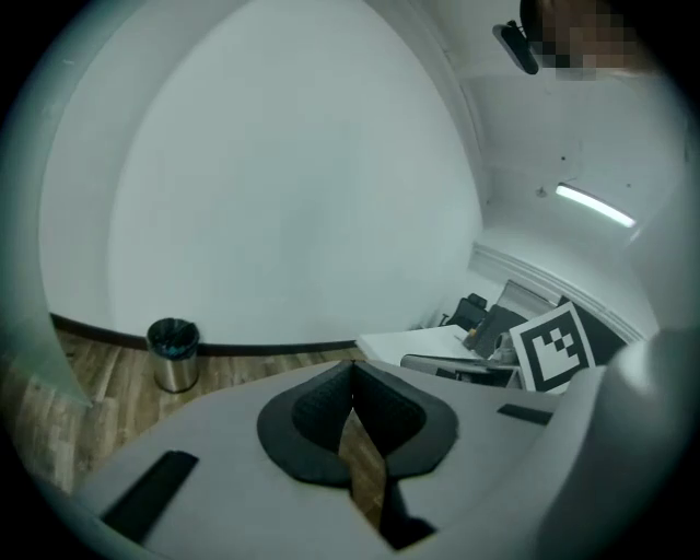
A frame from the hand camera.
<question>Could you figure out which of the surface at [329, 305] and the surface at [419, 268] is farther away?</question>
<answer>The surface at [419, 268].</answer>
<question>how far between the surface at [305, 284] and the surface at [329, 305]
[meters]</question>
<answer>0.29m.</answer>
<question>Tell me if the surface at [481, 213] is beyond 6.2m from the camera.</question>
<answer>No.</answer>
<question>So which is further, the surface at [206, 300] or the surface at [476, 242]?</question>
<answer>The surface at [476, 242].</answer>
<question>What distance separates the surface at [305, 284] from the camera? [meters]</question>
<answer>1.01m.</answer>
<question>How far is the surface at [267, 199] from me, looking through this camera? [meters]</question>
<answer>0.68m.</answer>
